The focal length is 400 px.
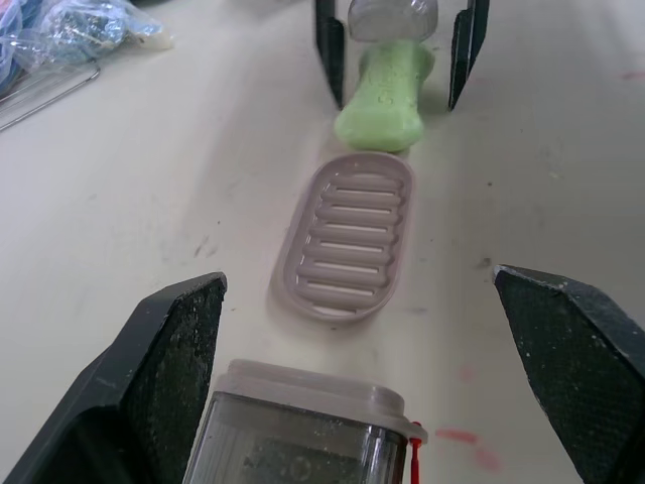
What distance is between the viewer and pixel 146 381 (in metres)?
0.061

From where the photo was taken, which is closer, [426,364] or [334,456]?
[334,456]

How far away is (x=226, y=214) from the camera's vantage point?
0.232 metres

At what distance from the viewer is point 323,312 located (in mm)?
182

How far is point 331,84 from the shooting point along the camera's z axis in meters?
0.241

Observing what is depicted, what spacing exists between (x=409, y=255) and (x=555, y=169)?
0.281ft

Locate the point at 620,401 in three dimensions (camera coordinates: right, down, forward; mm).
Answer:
(46, 25, 61)

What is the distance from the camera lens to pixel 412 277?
0.182 metres

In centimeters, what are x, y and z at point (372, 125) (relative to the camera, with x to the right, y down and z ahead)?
(2.6, -6.5, 21.7)

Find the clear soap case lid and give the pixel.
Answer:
(306, 424)

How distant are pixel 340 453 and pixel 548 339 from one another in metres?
0.066

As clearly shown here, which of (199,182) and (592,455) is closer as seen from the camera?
(592,455)

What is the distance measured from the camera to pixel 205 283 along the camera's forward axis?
9.2cm

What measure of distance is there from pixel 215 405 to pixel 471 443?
0.088 metres

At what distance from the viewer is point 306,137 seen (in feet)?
0.824

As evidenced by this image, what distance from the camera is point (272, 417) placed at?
12.1 centimetres

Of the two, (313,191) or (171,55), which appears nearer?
(313,191)
